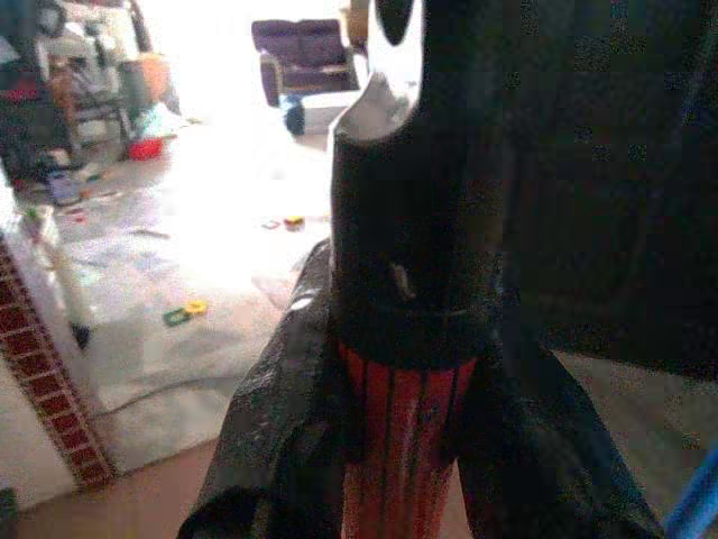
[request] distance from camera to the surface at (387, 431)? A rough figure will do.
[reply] approximately 0.07 meters
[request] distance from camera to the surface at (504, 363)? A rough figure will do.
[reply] approximately 0.06 meters
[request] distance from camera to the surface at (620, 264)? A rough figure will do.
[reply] approximately 1.00 meters
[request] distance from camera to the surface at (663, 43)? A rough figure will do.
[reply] approximately 0.82 meters
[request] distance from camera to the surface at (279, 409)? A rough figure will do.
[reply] approximately 0.06 meters
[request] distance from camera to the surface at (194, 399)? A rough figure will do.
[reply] approximately 1.05 meters
